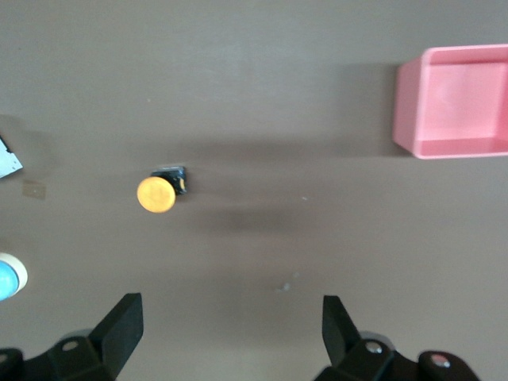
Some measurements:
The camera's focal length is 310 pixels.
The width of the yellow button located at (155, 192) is 3.9 centimetres.
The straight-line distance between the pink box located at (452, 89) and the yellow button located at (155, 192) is 37.2 centimetres.
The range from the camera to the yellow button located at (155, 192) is 32.0 centimetres.
